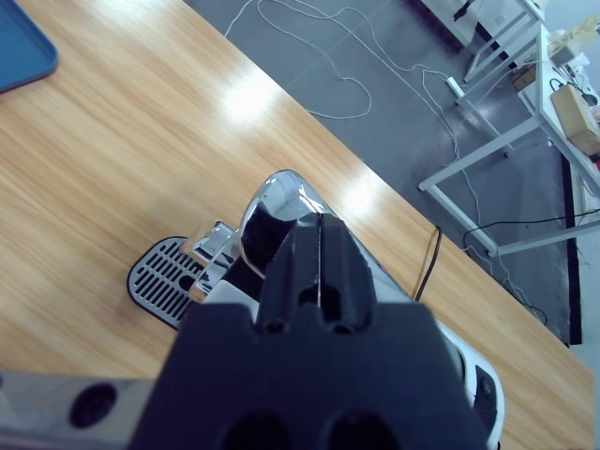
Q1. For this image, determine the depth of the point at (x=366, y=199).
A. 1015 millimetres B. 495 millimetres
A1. B

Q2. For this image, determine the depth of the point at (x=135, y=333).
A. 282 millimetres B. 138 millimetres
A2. A

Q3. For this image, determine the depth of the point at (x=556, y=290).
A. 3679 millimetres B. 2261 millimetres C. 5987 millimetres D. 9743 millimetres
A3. B

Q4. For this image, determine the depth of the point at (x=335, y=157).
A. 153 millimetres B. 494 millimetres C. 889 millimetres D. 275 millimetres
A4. B

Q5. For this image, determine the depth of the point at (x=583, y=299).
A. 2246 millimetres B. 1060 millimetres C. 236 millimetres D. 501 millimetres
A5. A

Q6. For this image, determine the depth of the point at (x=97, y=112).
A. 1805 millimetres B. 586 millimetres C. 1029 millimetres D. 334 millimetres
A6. D

